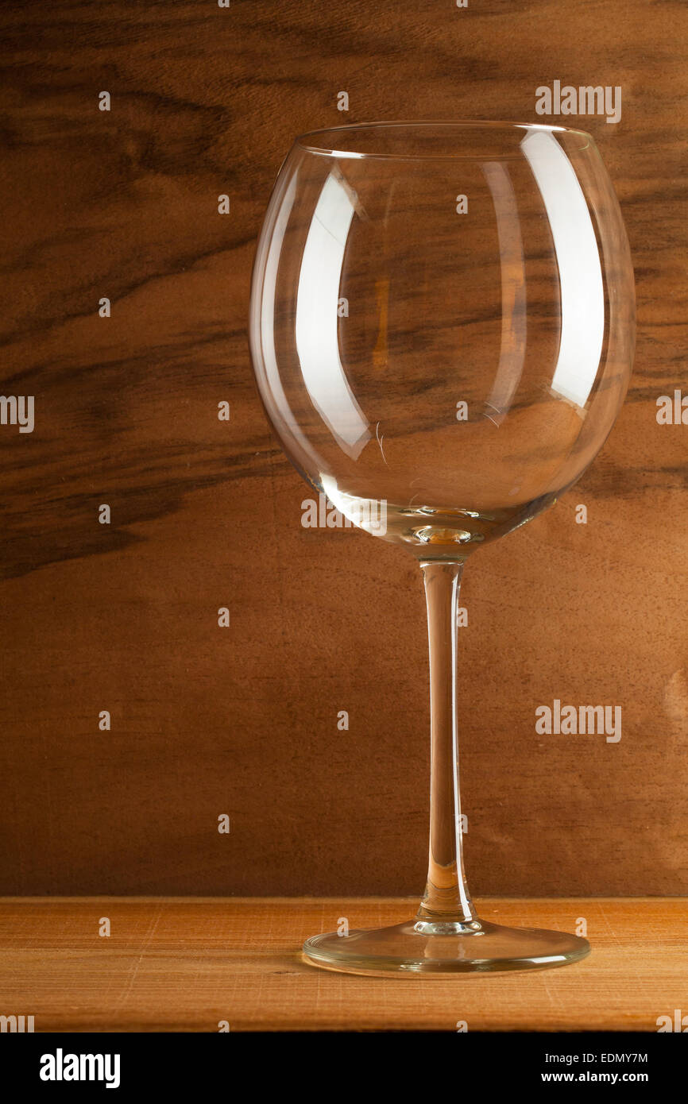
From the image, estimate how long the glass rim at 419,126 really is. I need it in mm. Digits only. 77
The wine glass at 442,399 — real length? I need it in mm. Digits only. 219
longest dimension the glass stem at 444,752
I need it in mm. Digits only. 99
